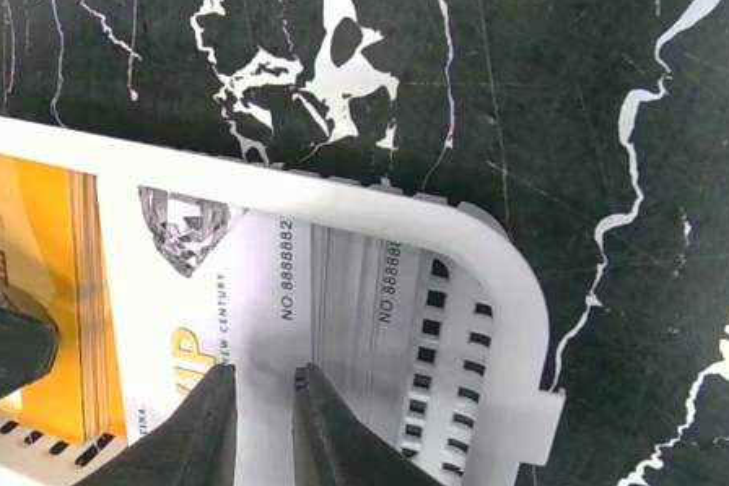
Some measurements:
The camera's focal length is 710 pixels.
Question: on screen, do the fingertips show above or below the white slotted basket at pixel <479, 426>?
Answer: above

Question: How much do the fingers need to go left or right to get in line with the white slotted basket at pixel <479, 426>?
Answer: 3.9 cm right

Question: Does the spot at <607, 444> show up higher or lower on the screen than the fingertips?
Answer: lower

